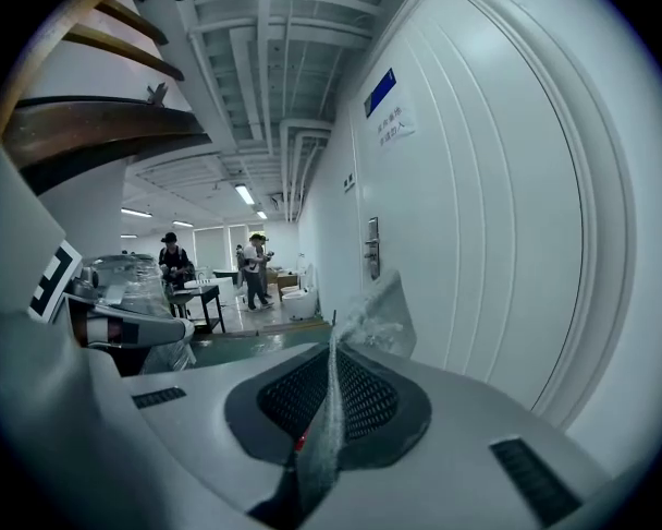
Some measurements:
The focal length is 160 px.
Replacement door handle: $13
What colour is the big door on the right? The door is white.
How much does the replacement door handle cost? It costs $13.
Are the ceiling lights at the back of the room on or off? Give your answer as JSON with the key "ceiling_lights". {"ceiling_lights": "on"}
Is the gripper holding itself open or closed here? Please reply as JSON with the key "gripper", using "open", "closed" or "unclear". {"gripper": "unclear"}
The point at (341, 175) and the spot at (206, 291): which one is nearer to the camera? That's the point at (341, 175).
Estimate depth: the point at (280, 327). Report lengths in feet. Somewhere near 7.7 feet.
